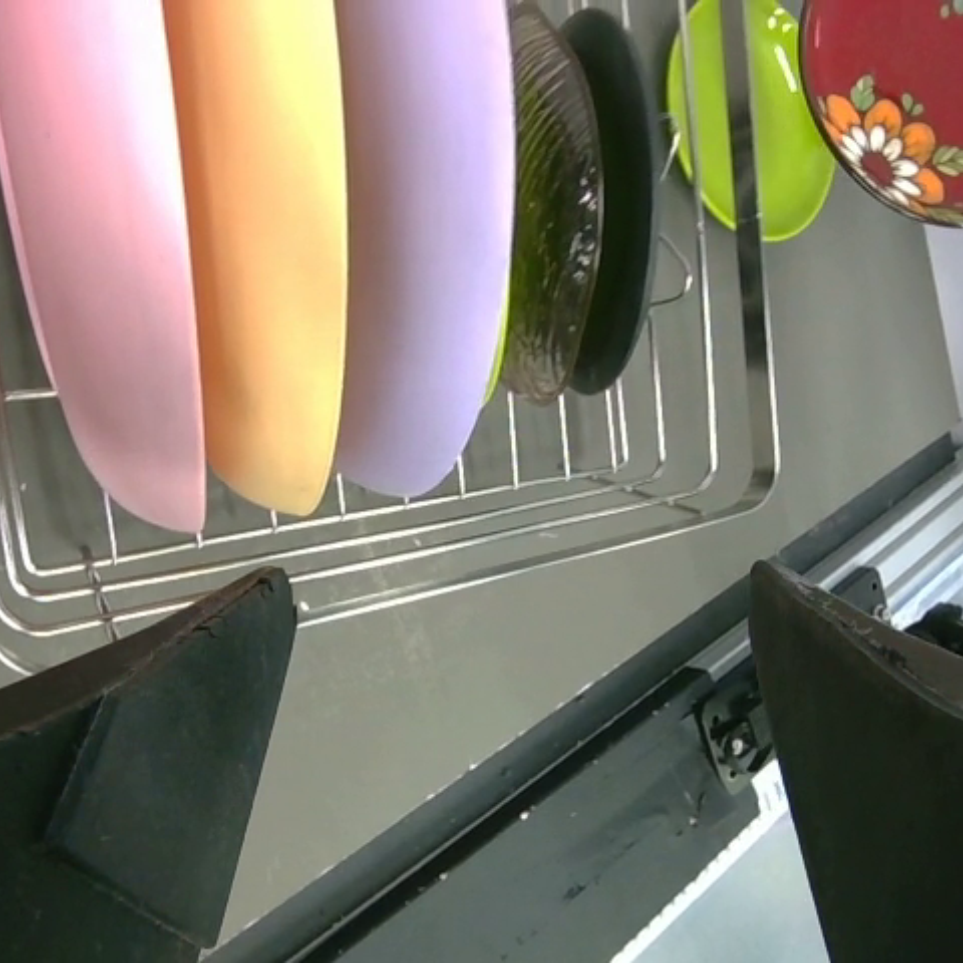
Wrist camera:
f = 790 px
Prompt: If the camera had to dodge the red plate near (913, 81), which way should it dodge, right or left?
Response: Left.

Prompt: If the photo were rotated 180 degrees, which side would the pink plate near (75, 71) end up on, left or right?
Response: Right.

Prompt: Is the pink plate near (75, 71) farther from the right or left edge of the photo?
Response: Right.

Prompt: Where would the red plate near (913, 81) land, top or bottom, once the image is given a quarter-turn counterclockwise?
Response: Top.

